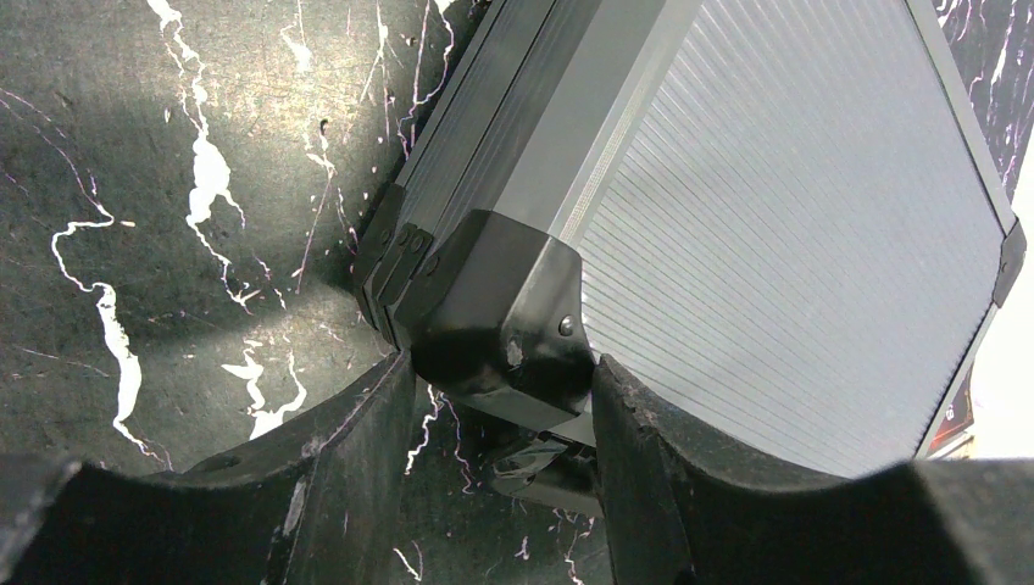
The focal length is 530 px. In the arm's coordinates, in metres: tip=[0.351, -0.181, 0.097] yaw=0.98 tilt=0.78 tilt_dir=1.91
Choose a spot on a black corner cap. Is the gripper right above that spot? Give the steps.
Black corner cap: at (1013, 246)
Going straight down, the gripper lands at: (499, 360)
Offset right in the picture ≈ 0.329 m
Offset up in the picture ≈ 0.004 m
Picture right, in the arm's axes = (cos(yaw), sin(yaw)) = (cos(0.98), sin(0.98)) = (0.557, 0.830)
Picture up, in the arm's axes = (-sin(yaw), cos(yaw)) = (-0.830, 0.557)
Move = offset right · picture right + offset up · picture up = 0.329 · (0.557, 0.830) + 0.004 · (-0.830, 0.557) = (0.180, 0.275) m
New position = tip + move = (0.351, -0.181) + (0.180, 0.275) = (0.531, 0.094) m
Length of the move = √(0.180² + 0.275²) = 0.329 m
Lined up (within 0.02 m)? 0.329 ≥ 0.02, so no
